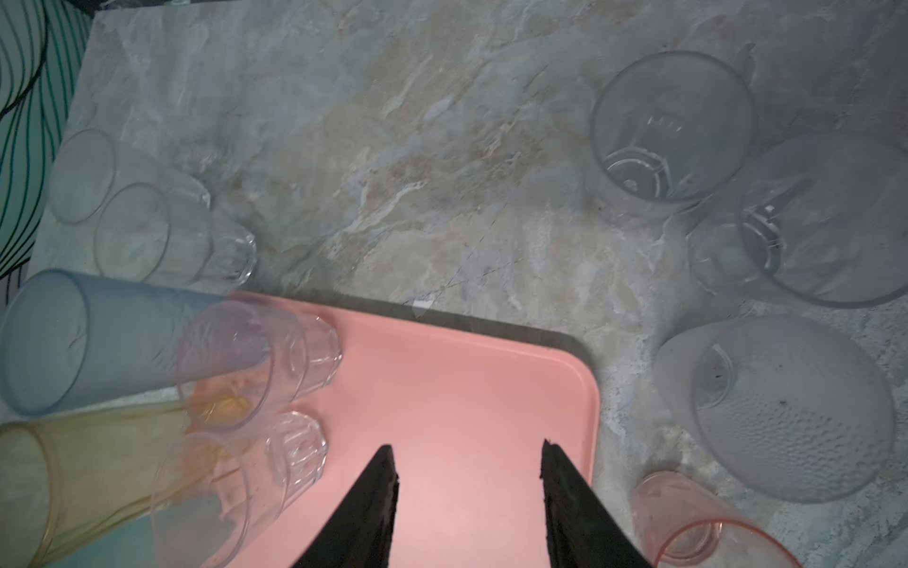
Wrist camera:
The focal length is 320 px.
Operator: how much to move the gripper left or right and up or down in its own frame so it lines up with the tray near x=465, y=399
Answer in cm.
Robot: right: 0.3; down: 11.7
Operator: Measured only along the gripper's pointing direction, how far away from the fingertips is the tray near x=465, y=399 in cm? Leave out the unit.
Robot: 13.9
